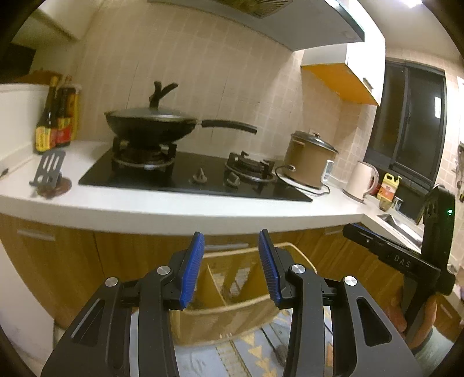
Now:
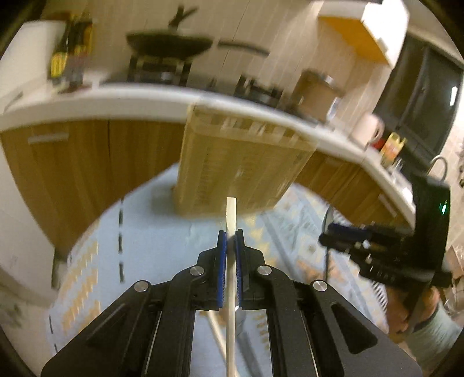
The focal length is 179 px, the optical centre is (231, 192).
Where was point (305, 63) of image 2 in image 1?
[293, 122]
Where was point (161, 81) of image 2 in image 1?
[145, 173]
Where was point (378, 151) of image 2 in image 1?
[376, 196]
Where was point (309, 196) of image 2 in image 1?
hidden
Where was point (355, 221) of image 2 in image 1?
[359, 278]
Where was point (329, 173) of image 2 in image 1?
[329, 242]
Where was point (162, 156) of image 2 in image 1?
[153, 264]
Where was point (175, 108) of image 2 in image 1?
[160, 223]
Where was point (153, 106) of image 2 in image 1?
[136, 221]
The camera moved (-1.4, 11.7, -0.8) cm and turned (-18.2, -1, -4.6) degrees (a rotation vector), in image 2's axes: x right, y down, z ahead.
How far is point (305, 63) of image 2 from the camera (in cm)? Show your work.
Match in image 1: (293, 122)
Lens distortion: too large to triangulate
Estimated depth ≈ 85.2 cm
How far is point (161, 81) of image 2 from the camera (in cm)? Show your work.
Match in image 1: (145, 173)
Lens distortion: too large to triangulate
Estimated depth ≈ 39.9 cm
